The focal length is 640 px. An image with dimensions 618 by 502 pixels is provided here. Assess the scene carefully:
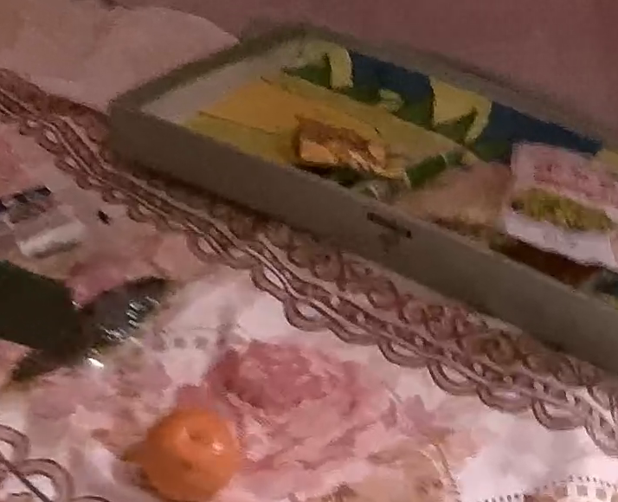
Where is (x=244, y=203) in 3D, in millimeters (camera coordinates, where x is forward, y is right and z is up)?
(349, -34, 26)

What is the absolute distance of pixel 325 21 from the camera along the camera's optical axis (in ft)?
2.04

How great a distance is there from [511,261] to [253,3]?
1.492 ft

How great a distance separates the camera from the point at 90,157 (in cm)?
38.7

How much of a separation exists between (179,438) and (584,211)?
0.22 metres

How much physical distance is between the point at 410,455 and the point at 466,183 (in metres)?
0.17

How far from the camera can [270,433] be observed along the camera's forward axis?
0.24 m

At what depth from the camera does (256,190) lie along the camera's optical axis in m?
0.34

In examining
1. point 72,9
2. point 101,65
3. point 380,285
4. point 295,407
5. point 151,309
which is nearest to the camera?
point 295,407

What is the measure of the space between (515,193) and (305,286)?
115 millimetres

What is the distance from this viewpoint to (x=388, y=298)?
1.004ft

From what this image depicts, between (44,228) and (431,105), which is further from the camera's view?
(431,105)

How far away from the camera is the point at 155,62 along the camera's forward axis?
0.45 m

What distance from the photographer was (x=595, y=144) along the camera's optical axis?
471 mm

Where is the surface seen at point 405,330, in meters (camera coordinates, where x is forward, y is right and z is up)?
(0.291, 0.044, -0.035)

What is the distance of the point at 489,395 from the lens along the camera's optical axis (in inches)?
10.38

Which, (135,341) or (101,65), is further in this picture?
(101,65)

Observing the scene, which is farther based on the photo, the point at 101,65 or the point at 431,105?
the point at 431,105

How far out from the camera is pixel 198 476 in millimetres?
206

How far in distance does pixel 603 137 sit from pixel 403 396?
327mm

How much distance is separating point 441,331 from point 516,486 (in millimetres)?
86

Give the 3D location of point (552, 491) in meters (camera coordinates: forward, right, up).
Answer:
(0.222, 0.094, -0.088)

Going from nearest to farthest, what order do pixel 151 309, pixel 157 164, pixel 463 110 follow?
pixel 151 309
pixel 157 164
pixel 463 110
